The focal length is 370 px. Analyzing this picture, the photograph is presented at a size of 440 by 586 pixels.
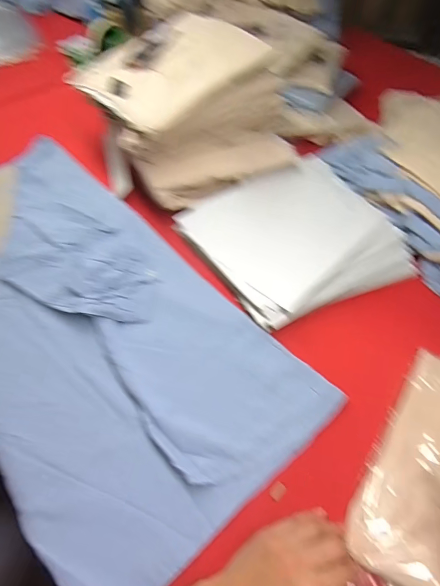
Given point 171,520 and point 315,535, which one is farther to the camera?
point 171,520

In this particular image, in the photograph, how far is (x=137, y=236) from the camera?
0.57m

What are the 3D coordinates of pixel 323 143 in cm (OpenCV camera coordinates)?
(19.9, -28.6, 71.1)

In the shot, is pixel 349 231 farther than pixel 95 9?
No

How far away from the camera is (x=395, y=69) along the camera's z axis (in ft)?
3.30

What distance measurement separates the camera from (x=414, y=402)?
1.468ft

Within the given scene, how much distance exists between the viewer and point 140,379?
0.46m

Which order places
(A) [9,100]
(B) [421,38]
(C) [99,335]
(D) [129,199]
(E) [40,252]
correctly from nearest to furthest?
(C) [99,335]
(E) [40,252]
(D) [129,199]
(A) [9,100]
(B) [421,38]

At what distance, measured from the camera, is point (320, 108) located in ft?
2.39

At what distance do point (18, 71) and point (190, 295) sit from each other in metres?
0.74

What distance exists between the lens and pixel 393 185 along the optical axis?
1.891ft

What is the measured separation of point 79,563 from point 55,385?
0.614ft

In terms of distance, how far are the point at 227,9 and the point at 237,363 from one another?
2.770 ft

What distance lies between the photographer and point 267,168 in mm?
625

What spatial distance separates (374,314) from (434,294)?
114 millimetres

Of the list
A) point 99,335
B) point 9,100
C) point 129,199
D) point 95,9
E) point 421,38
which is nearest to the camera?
point 99,335

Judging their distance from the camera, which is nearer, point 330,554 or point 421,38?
point 330,554

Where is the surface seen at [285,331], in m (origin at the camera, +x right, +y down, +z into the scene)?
(0.089, 0.053, 0.505)

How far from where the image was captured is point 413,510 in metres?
0.38

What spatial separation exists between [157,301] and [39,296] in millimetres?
162

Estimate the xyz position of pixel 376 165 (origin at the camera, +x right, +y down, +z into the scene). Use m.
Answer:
(0.249, -0.203, 0.590)

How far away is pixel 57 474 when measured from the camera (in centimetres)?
39.9

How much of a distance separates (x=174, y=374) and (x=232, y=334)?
0.300 feet
